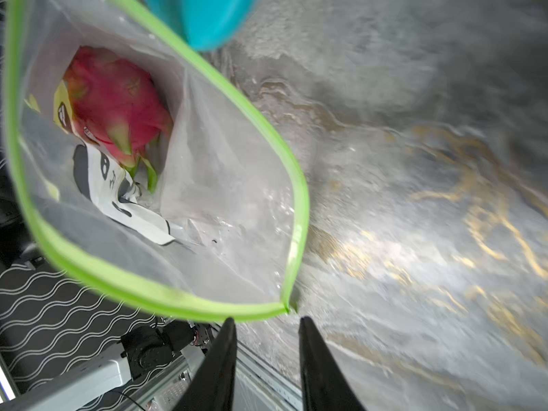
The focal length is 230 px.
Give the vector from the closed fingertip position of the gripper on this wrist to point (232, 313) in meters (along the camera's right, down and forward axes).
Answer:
(-0.033, 0.032, 0.089)

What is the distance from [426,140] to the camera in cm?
12.1

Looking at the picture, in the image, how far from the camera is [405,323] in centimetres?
16.0

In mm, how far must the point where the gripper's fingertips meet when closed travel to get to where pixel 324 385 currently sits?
37

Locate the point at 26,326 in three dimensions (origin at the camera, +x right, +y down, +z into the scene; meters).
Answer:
(-0.634, 0.289, 0.583)

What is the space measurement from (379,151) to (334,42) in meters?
0.067

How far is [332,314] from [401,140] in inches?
5.87

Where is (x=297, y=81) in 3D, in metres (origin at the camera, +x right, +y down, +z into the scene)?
(0.017, -0.082, 0.163)

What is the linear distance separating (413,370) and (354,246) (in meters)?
0.090

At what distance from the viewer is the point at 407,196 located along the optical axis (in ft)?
0.442

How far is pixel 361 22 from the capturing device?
12.5 centimetres

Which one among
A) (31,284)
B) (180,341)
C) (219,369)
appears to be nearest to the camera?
(219,369)

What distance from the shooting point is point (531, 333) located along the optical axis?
115 millimetres

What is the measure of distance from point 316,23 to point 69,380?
61.5 cm

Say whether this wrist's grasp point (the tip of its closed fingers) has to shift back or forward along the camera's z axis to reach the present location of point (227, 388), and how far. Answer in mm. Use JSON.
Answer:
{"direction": "back", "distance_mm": 20}

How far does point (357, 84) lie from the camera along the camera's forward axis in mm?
136

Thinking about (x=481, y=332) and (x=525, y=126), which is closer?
(x=525, y=126)

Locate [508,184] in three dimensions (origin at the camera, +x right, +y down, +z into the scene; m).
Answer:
(0.105, -0.009, 0.105)

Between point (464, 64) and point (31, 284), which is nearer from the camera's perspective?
point (464, 64)

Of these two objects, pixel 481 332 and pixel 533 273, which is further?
pixel 481 332

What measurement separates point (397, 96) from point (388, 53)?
0.068 feet

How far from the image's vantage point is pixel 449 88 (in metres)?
0.108

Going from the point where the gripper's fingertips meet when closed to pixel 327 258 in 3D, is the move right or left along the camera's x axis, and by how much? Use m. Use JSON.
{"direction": "right", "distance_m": 0.045}

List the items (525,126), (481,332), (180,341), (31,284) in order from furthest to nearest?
(31,284)
(180,341)
(481,332)
(525,126)

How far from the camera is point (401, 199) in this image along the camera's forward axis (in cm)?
13.8

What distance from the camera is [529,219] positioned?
0.103 m

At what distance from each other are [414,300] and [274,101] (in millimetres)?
165
